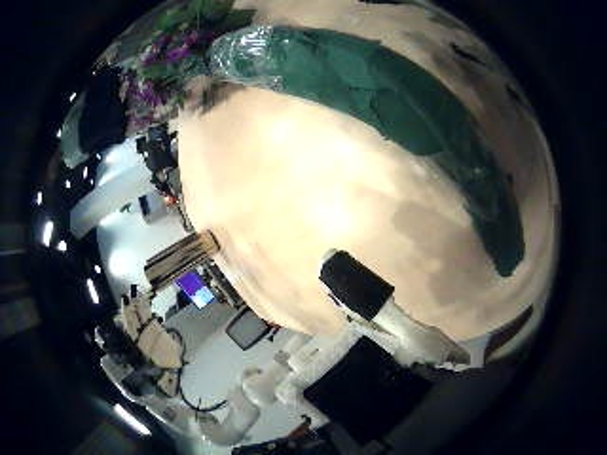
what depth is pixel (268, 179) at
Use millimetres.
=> 167 millimetres
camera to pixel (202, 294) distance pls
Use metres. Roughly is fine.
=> 1.63 metres
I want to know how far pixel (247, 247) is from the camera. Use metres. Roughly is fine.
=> 0.31 metres
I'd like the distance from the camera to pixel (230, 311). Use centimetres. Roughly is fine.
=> 205 centimetres
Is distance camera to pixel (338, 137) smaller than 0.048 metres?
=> nope
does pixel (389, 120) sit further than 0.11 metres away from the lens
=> nope
